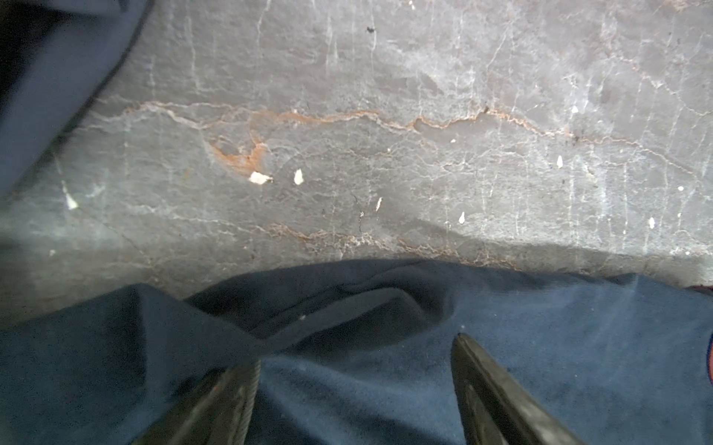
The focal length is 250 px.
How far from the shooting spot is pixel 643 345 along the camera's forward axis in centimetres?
14.2

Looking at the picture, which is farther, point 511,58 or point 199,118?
point 511,58

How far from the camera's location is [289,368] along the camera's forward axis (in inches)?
3.95

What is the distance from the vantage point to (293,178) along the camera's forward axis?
0.096 meters

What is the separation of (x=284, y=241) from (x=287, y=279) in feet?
0.045

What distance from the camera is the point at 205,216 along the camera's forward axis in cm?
9.0

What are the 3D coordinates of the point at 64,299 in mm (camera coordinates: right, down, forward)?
(-97, 26, 83)

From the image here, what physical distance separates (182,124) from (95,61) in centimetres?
2.9

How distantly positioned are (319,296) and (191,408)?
0.161 ft

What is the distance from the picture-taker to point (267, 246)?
9.6cm

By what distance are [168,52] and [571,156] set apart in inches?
7.00

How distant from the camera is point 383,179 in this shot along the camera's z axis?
0.104 m

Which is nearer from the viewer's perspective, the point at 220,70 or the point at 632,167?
the point at 220,70

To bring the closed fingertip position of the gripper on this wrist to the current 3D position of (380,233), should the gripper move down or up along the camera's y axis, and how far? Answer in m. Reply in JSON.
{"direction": "up", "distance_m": 0.044}

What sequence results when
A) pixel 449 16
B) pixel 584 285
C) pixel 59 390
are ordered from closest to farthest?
pixel 59 390 → pixel 449 16 → pixel 584 285

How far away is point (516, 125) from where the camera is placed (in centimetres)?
11.6

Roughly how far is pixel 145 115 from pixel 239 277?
0.061 metres

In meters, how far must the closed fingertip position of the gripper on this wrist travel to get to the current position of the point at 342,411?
0.031

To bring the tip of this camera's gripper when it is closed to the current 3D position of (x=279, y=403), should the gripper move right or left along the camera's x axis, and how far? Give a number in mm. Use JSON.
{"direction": "left", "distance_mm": 30}

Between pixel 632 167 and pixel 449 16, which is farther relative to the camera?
pixel 632 167

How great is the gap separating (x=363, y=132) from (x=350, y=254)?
1.84 inches

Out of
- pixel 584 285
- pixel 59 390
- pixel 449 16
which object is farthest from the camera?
pixel 584 285

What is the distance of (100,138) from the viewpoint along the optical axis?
8.2cm

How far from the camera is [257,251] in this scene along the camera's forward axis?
95 mm

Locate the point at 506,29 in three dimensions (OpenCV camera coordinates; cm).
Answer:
(6.8, -7.8, 11.1)

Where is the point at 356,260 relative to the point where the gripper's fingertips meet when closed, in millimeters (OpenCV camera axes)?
(1, -34, 9)

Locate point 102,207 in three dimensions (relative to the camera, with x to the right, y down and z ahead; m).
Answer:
(-0.085, -0.003, 0.083)
